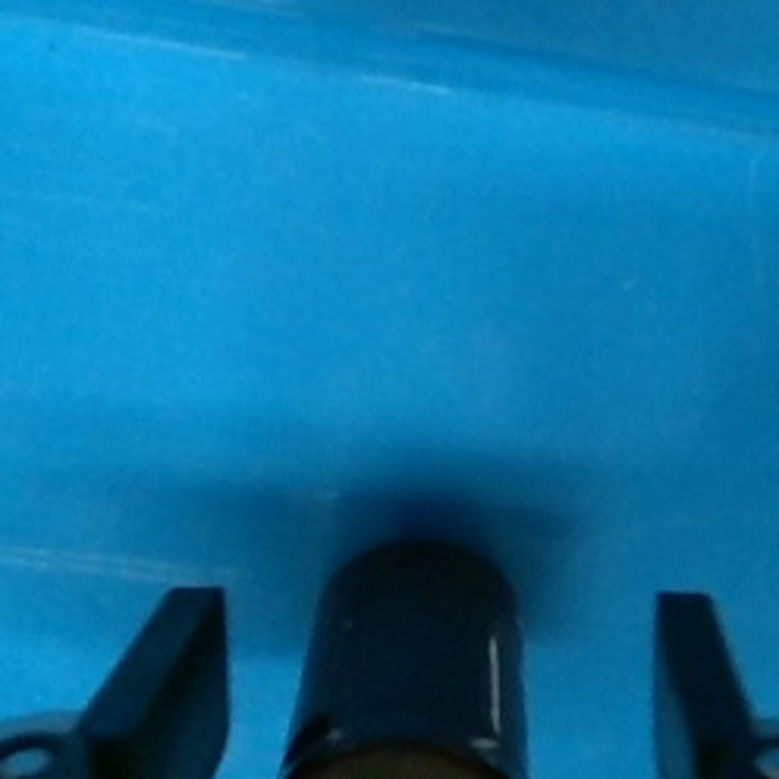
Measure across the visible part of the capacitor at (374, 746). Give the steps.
Real size ~ 2.7 cm
Endpoints: (290, 746), (522, 746)
Size in the image = 522 - 290 = 232 px
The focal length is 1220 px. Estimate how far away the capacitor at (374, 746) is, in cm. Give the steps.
Distance = focal length * real size / size in the image = 1220 * 2.7 / 232 = 14.2 cm
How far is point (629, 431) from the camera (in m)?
0.167
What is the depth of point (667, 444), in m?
0.168
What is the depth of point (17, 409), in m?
0.163
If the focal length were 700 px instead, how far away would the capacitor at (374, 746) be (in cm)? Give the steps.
Distance = focal length * real size / size in the image = 700 * 2.7 / 232 = 8.1 cm
